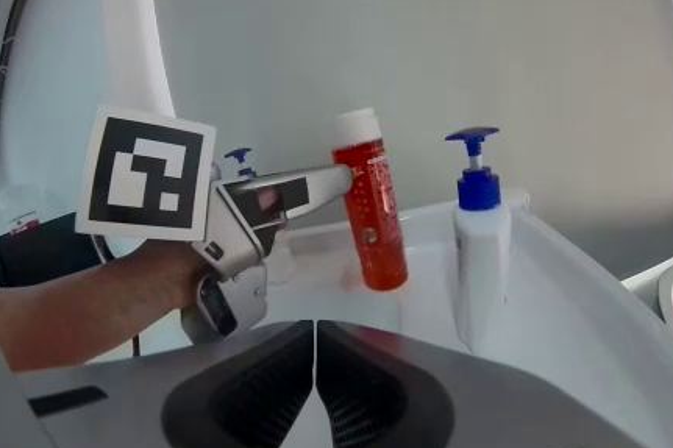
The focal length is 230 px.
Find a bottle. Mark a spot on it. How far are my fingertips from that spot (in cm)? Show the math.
Where the fingertips would meet: pixel (307, 308), depth ≈ 10.7 cm
Bottle: pixel (372, 206), depth ≈ 24.1 cm
Forward = object depth - fingertip depth = 24.1 - 10.7 = 13.4 cm
Right of the fingertips ≈ 5.9 cm
Down from the fingertips ≈ -4.4 cm
Total distance = sqrt(forward^2 + right^2 + down^2) = sqrt(13.4^2 + 5.9^2 + (-4.4)^2) = 15.3 cm
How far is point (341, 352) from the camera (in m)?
0.083
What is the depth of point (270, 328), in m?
0.096
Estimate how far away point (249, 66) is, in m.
0.482
